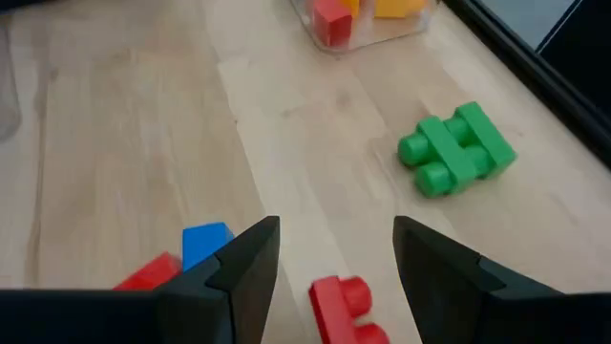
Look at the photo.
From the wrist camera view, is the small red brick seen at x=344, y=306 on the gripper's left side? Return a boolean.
False
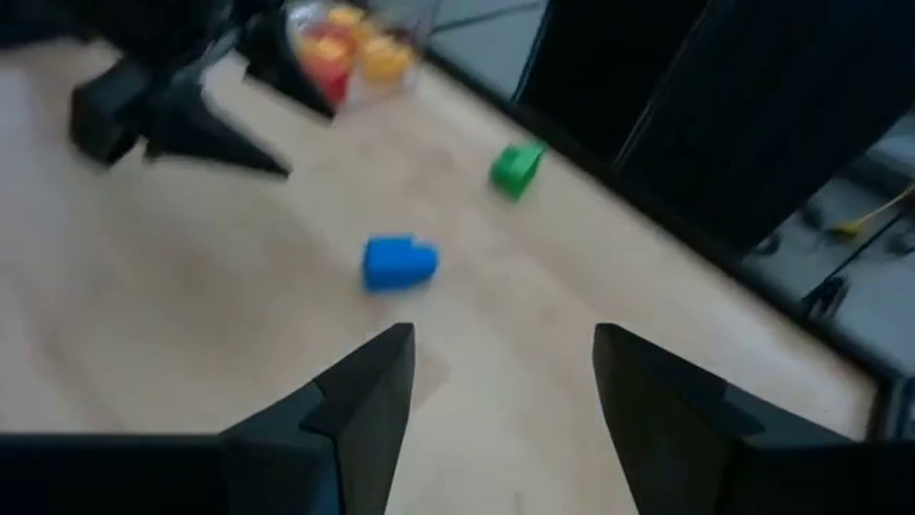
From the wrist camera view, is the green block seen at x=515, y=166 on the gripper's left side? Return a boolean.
False
